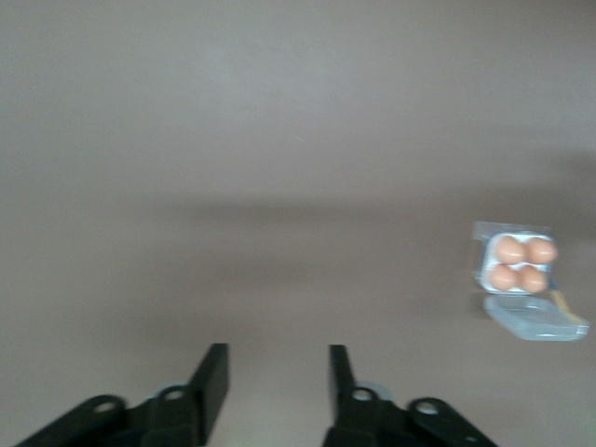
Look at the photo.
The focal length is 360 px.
> depth of the point at [33, 253]
approx. 52.0 centimetres
> Please verify whether the lens is less than 88 centimetres from the point at [399, 143]. Answer yes or no.
yes
> Range to the point at [36, 223]?
approx. 50.9 centimetres
> Range to the point at [468, 21]?
approx. 49.2 centimetres
> What's the z-distance of the point at [252, 155] from the camera?
approx. 51.2 centimetres
> Q: distance between the point at [47, 241] and the point at [252, 155]?
approx. 32.3 centimetres
